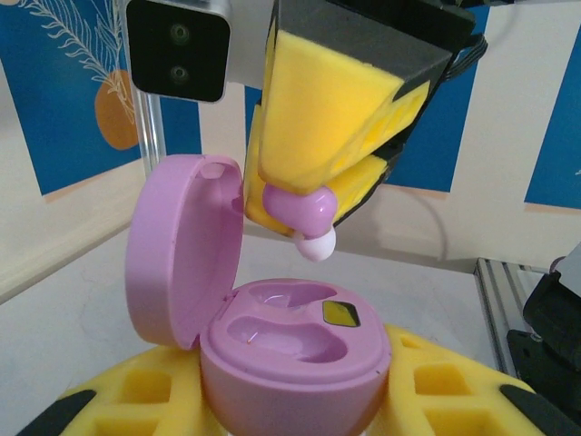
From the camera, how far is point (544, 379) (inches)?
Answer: Somewhere near 16 inches.
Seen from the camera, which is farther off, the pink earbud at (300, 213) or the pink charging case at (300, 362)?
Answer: The pink earbud, by depth.
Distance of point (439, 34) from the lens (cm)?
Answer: Estimated at 12 centimetres.
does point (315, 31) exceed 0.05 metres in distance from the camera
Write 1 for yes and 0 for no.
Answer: 1
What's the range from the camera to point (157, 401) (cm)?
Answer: It's about 7 centimetres away.
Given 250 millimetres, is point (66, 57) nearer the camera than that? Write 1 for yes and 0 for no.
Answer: 0
